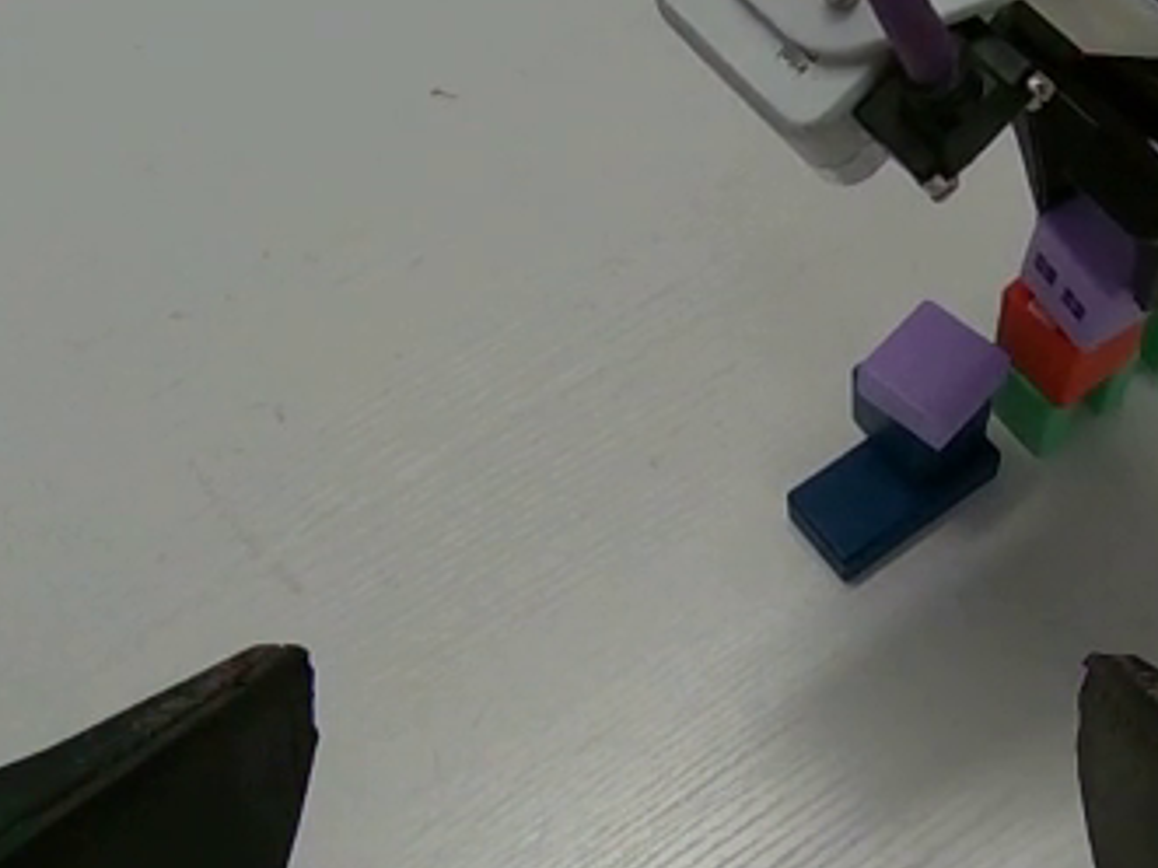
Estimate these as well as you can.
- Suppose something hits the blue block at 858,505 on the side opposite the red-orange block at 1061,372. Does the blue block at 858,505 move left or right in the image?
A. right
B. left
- A
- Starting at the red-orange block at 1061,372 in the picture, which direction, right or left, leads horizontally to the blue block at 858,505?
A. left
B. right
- A
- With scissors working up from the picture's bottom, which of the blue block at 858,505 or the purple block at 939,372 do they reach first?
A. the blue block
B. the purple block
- A
